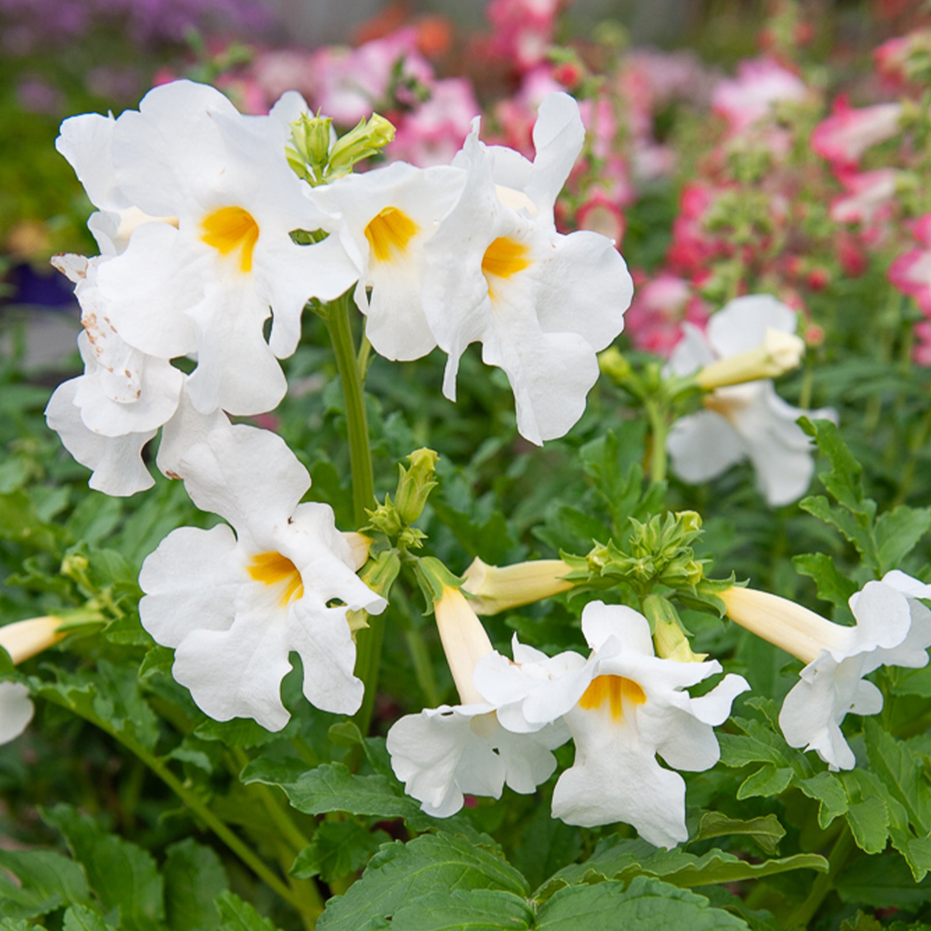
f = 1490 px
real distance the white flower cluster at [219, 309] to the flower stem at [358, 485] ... 0.073 metres
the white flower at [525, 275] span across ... 0.045 metres
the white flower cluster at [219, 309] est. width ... 0.146 metres
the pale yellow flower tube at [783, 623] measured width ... 0.011 metres
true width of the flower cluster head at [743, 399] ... 0.055 metres
